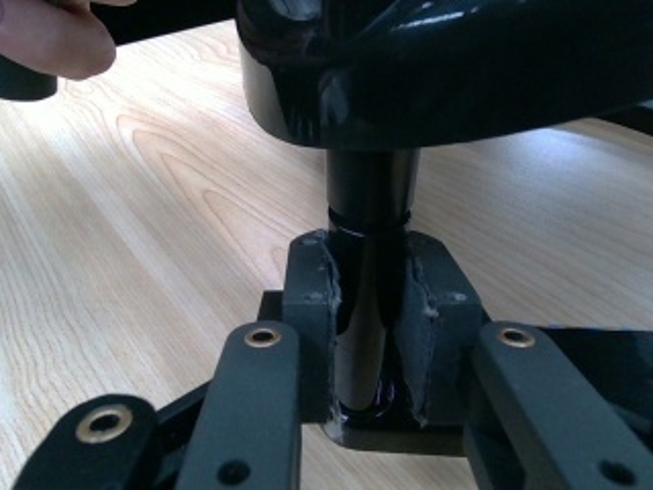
### Need to know the nearer one: the spot at (433, 321) or the spot at (31, 433).
[a] the spot at (31, 433) [b] the spot at (433, 321)
b

### Please compute the straight-line distance between the spot at (31, 433) and the thin black leg at (366, 297).
[a] 25 centimeters [b] 17 centimeters [c] 11 centimeters
c

### Camera distance of the spot at (456, 317)?
[a] 21 centimeters [b] 8 centimeters [c] 11 centimeters [d] 15 centimeters
b

### Guess how far the thin black leg at (366, 297) is from the lens.
[a] 6 centimeters [b] 4 centimeters [c] 9 centimeters [d] 2 centimeters
c

### Quick check: how far is the spot at (433, 321) from the spot at (262, 86)?
[a] 5 centimeters [b] 8 centimeters
a

### I want to know how far the spot at (262, 86) is from the camera.
[a] 7 centimeters [b] 14 centimeters [c] 10 centimeters
a

